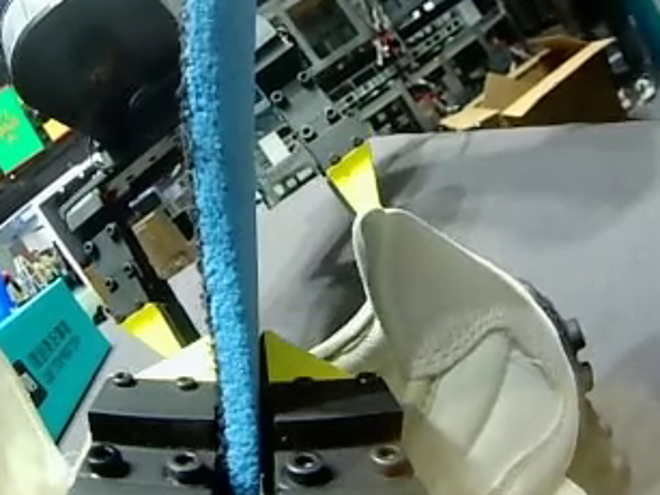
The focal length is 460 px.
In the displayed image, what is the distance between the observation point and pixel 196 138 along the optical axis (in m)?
0.060

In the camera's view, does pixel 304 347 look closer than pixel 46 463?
No

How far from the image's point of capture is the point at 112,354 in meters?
0.636

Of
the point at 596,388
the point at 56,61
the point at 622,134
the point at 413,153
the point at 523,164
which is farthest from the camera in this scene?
the point at 413,153

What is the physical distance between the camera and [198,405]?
8.0 centimetres

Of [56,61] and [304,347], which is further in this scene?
[304,347]

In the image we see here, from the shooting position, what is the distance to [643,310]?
166mm

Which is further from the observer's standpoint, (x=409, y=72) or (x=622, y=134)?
(x=409, y=72)

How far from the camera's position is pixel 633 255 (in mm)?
196

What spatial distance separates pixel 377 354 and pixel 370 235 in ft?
0.136

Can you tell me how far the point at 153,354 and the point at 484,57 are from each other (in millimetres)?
2702

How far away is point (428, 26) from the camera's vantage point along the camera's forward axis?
239.2cm

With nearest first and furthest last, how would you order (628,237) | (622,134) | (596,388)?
(596,388), (628,237), (622,134)

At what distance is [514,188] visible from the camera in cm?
34.8

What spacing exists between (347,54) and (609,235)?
7.515 feet

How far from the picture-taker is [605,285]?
0.197 metres

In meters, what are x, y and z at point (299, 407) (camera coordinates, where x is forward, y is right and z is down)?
(0.081, -0.005, 0.030)

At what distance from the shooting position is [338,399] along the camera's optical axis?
8.5cm

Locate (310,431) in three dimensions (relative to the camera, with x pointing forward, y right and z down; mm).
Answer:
(78, -3, 34)

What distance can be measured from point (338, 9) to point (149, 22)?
2423mm

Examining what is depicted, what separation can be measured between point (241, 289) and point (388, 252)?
0.057 m

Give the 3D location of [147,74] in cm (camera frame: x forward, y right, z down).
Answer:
(17.3, -7.8, -7.3)

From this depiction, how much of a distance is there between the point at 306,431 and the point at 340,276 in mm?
347
